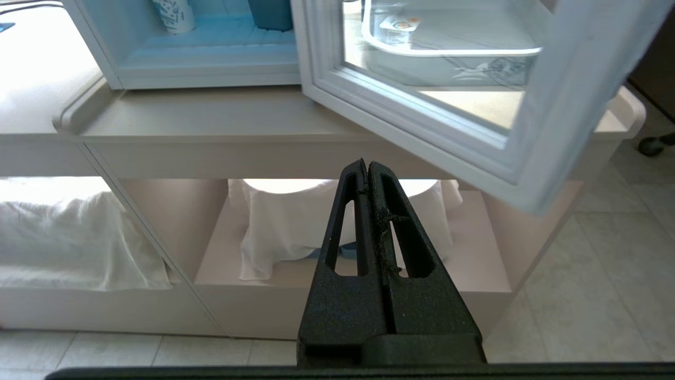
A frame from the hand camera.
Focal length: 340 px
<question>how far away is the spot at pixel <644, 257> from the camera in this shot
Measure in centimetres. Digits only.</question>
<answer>134.2</answer>
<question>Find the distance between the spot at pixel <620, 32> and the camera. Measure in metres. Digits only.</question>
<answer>0.224</answer>
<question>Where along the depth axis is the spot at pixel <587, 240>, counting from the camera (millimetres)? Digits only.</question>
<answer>1390</answer>
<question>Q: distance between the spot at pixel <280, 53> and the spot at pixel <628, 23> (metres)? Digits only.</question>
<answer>0.473</answer>
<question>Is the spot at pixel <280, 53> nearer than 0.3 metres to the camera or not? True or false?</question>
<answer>False.</answer>
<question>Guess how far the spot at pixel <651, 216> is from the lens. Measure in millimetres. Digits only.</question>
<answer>1452</answer>
